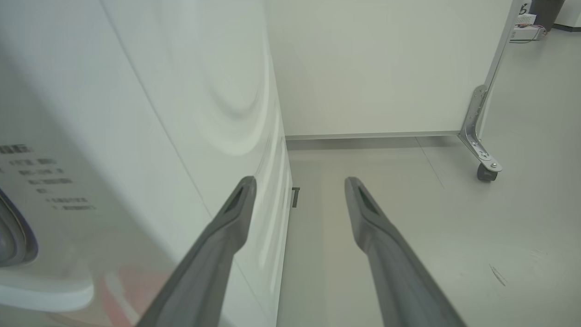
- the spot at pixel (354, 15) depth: 23.7 inches.
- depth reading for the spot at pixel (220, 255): 2.6 inches.
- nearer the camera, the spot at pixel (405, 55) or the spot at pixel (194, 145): The spot at pixel (194, 145).
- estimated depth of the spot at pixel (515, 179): 26.3 inches.
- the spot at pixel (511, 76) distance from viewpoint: 51.2 inches.
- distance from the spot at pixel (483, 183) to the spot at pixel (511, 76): 43.7 inches.
